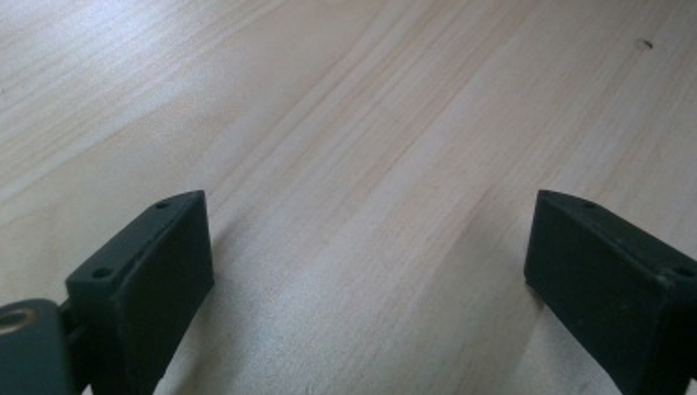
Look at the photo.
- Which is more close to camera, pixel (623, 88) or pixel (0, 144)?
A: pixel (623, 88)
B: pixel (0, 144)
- B
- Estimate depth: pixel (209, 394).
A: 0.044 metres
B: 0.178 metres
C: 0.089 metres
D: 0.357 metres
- C
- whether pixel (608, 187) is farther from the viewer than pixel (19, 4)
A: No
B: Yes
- A
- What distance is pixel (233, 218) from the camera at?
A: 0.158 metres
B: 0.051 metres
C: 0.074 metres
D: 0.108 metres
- D
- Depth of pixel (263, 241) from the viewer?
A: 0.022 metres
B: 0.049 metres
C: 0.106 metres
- C
